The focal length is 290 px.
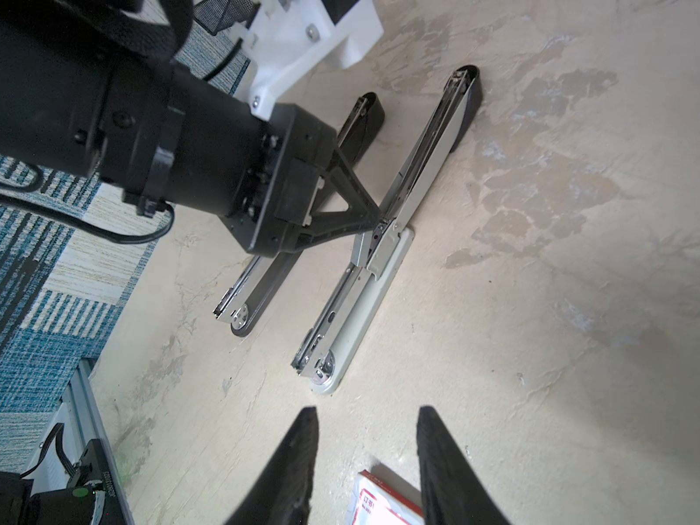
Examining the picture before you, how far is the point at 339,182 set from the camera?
0.189 m

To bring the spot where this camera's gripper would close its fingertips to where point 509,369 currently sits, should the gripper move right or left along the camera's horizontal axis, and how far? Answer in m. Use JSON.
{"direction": "right", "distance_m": 0.096}

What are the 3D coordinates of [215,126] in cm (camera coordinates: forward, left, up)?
(13.3, 5.9, 5.6)

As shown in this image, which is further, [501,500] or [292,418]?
[292,418]

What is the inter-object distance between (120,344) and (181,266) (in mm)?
177

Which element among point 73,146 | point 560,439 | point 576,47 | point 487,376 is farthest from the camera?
point 576,47

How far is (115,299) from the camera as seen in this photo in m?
0.629

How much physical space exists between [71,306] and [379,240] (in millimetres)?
652

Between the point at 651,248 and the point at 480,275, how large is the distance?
9.4 centimetres

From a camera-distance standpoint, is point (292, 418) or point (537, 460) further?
point (292, 418)

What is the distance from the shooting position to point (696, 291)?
0.142 meters

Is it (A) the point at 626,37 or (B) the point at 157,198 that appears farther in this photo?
(A) the point at 626,37

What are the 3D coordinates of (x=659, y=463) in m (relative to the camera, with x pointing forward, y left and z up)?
(0.132, -0.147, -0.090)

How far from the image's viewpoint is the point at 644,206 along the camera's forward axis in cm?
16.5

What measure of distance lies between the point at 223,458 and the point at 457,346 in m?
0.255

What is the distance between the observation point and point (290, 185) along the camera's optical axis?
0.138m

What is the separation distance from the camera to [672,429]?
0.436 ft

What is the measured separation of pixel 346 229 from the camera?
20.4cm

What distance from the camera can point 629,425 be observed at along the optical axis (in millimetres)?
142

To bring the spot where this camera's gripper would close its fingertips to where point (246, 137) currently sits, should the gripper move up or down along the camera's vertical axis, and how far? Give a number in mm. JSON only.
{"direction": "up", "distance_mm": 105}

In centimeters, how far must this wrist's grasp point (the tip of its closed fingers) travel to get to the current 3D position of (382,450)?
14.1

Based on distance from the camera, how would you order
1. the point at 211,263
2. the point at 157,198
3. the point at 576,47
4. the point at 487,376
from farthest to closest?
1. the point at 211,263
2. the point at 576,47
3. the point at 487,376
4. the point at 157,198

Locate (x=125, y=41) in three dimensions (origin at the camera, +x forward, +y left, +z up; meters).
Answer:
(0.111, 0.081, 0.075)

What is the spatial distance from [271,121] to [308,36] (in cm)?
4.5

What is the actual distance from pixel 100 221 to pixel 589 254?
741 millimetres

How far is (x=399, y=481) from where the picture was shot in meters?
0.198

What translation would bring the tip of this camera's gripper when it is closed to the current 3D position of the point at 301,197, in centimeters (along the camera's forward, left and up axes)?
(5.1, 2.8, 7.9)
